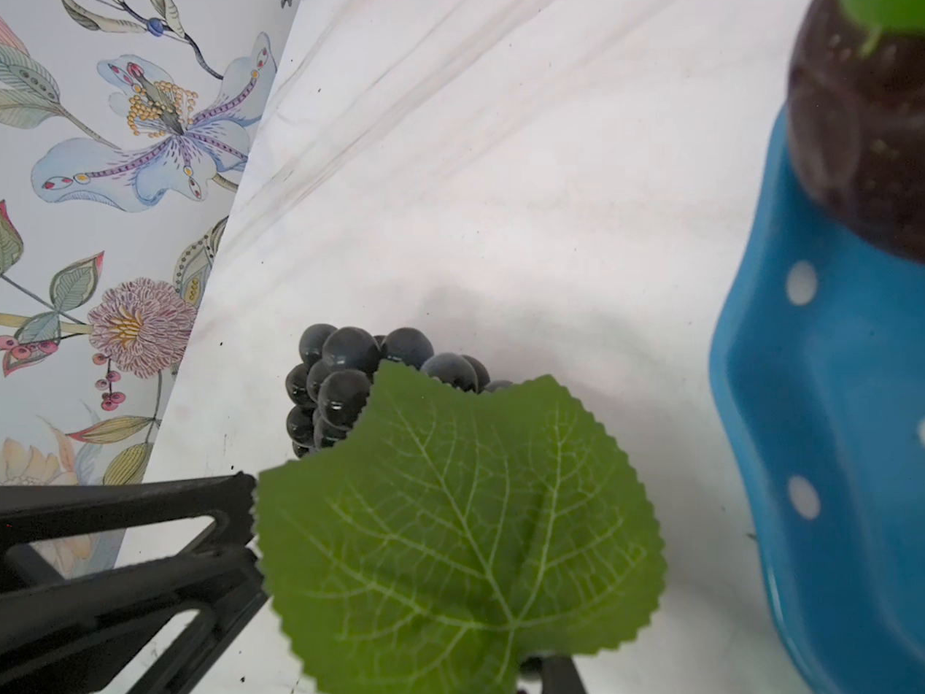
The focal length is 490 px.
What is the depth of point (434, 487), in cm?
8.6
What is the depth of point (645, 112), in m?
0.15
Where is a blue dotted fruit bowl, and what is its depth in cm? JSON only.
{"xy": [908, 384], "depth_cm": 8.9}
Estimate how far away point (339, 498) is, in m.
0.08
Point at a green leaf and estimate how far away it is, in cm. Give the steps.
Location: (461, 545)
Edge pixels: (372, 393), (519, 661)
Size in pixels = sqrt((519 - 372)^2 + (661 - 393)^2) = 306 px
True size: about 5.3 cm
Depth = focal length * true size / size in pixels = 490 * 5.3 / 306 = 8.5 cm
